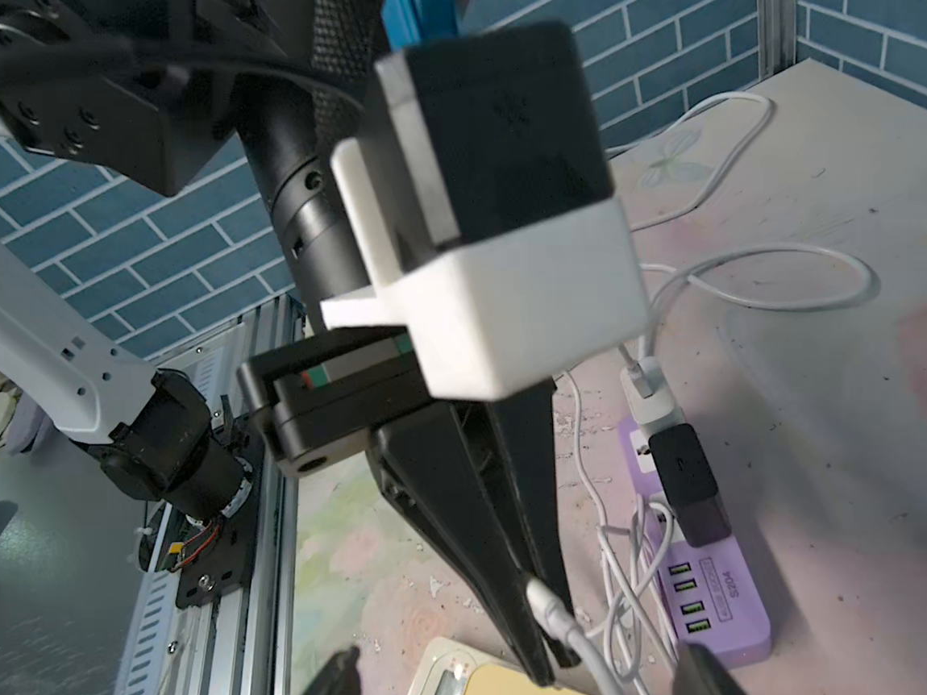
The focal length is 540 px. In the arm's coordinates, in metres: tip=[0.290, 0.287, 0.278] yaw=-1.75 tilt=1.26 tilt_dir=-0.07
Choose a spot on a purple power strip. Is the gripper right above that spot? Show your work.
Purple power strip: at (718, 595)
Spot straight below the gripper: below the picture
Error right in the picture: about 0.053 m
Error up in the picture: about 0.098 m
Picture right, in the arm's axes = (cos(yaw), sin(yaw)) = (cos(-1.75), sin(-1.75)) = (-0.178, -0.984)
Picture up, in the arm's axes = (-sin(yaw), cos(yaw)) = (0.984, -0.178)
Move = error right * picture right + error up * picture up = 0.053 * (-0.178, -0.984) + 0.098 * (0.984, -0.178) = (0.087, -0.070) m
New position = tip + move = (0.290, 0.287) + (0.087, -0.070) = (0.377, 0.217) m
Length of the move = sqrt(0.087^2 + (-0.070)^2) = 0.112 m
Lined up (within 0.02 m)? 0.112 >= 0.02, so no
